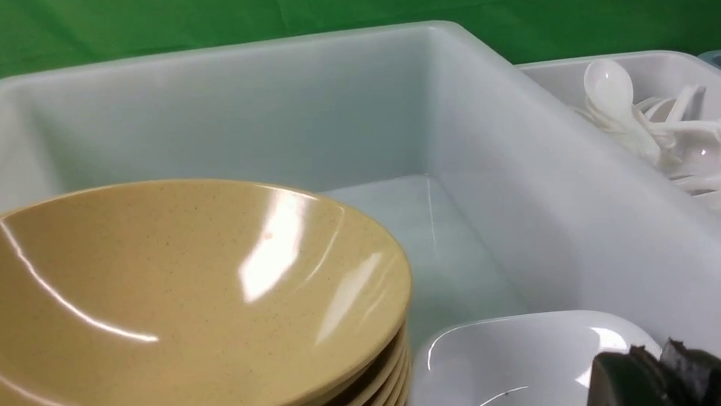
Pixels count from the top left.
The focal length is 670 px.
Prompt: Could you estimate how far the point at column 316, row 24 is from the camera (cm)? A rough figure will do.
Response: 64 cm

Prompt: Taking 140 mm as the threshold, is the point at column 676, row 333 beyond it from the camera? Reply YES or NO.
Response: YES

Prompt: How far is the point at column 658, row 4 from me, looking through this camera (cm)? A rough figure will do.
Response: 66 cm

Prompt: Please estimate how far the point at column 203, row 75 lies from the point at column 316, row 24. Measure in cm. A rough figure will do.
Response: 12 cm

